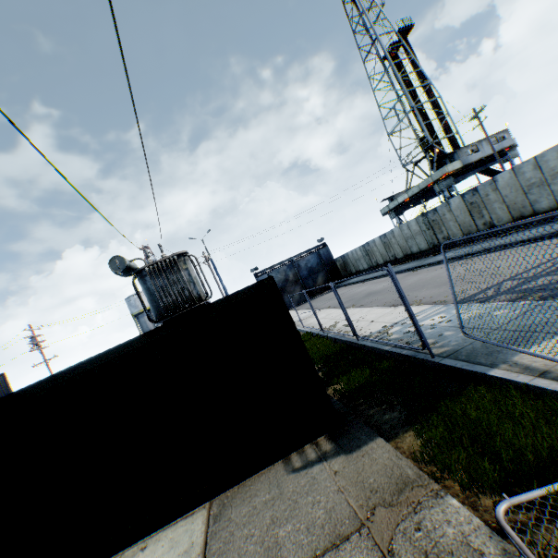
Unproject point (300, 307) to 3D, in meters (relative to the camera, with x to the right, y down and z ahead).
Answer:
(2.53, 3.43, 35.09)

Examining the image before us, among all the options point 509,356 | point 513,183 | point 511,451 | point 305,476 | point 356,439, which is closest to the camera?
point 511,451

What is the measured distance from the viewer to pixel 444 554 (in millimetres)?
2559

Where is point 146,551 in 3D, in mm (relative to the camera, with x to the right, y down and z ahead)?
(-1979, 4074, 4278)

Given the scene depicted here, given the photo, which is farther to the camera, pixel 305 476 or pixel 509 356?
pixel 509 356

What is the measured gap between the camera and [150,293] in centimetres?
1421

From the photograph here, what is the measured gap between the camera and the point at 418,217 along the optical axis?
24579mm

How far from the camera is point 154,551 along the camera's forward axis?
4.20 m

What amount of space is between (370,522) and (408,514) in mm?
414

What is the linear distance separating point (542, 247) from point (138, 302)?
2029 inches

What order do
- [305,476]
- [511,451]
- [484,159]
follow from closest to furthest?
1. [511,451]
2. [305,476]
3. [484,159]

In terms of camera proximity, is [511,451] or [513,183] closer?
[511,451]

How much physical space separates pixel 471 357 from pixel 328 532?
4121 mm

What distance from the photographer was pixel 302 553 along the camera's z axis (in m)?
3.15

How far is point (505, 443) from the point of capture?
128 inches

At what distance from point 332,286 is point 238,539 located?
7.48 m

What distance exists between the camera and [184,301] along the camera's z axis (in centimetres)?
1388

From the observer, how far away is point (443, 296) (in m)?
11.6

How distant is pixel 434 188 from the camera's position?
109 feet

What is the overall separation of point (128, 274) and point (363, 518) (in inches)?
580

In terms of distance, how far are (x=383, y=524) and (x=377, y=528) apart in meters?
0.08

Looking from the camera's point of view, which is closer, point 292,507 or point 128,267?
point 292,507

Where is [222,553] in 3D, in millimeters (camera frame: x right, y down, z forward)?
(-719, 3463, 3631)
